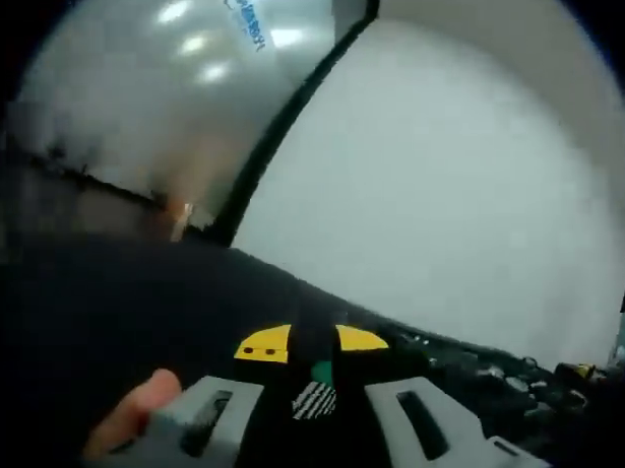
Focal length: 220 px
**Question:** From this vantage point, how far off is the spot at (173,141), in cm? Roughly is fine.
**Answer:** around 36 centimetres

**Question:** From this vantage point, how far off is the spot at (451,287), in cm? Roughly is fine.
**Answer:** around 58 centimetres

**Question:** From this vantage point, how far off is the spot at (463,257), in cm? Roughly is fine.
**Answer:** around 58 centimetres

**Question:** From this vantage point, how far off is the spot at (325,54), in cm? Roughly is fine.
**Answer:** around 67 centimetres

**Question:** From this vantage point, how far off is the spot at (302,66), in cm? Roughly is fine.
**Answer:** around 61 centimetres

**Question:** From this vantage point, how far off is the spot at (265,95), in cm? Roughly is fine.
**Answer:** around 55 centimetres

